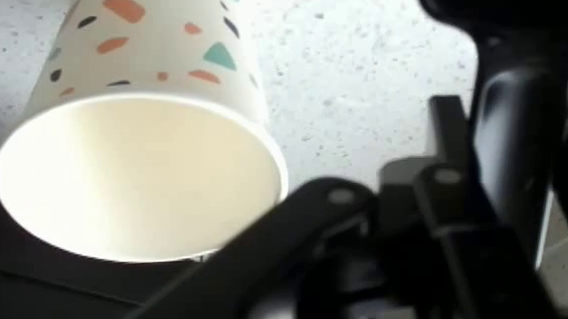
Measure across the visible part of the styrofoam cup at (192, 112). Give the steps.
True size: about 8.0 cm
Opposite edges: (52, 46), (283, 156)
Size in the image = sqrt((283 - 52)^2 + (156 - 46)^2) = 256 px
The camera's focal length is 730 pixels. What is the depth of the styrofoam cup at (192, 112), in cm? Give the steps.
Distance = focal length * true size / size in the image = 730 * 8.0 / 256 = 22.8 cm
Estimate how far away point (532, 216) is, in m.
0.157
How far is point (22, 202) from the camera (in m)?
0.227
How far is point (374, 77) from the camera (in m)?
0.373
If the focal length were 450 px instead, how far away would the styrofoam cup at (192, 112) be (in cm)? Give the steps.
Distance = focal length * true size / size in the image = 450 * 8.0 / 256 = 14.1 cm
